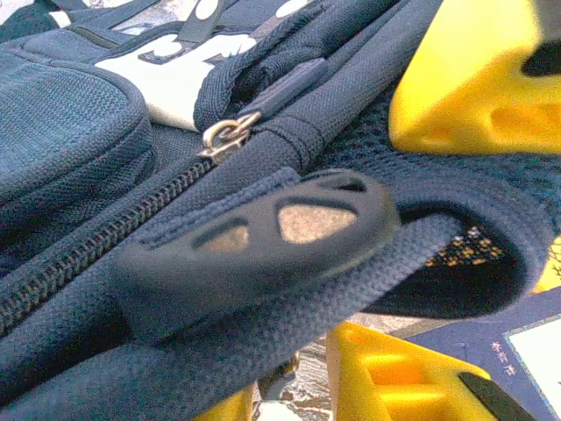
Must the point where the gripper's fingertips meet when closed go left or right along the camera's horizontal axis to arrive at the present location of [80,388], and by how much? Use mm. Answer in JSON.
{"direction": "left", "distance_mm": 31}

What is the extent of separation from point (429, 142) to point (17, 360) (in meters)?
0.080

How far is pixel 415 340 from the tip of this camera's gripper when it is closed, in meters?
0.128

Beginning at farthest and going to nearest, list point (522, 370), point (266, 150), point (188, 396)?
point (522, 370)
point (266, 150)
point (188, 396)

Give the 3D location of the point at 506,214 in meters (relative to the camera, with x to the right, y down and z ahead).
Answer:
(0.037, 0.001, 0.055)

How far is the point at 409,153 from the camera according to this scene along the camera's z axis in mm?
68

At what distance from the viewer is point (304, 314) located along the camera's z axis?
0.052m

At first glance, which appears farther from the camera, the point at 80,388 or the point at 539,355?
the point at 539,355

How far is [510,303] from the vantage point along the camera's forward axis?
6.2 centimetres

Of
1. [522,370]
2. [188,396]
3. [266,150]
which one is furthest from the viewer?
[522,370]

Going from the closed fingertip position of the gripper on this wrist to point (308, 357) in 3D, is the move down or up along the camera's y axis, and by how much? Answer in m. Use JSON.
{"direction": "down", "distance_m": 0.041}

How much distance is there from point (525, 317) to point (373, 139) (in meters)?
0.204

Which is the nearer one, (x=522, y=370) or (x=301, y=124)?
(x=301, y=124)

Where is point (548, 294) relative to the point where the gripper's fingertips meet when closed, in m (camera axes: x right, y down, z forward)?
(0.169, 0.018, 0.123)

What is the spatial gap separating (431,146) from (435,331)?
0.544 feet

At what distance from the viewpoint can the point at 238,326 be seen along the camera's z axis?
5.2 cm

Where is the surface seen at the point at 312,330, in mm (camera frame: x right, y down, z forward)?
(5, 18, 52)

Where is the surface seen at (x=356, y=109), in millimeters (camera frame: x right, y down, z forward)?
(17, -22, 75)

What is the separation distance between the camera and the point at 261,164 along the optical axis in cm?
6.9

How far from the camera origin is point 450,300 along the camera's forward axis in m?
0.069

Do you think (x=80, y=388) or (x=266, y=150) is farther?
(x=266, y=150)

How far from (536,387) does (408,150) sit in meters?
0.193

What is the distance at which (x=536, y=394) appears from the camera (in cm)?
18.0

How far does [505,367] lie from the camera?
188 mm

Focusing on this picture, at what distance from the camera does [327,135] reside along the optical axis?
7.3 centimetres

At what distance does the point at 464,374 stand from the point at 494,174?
3.6cm
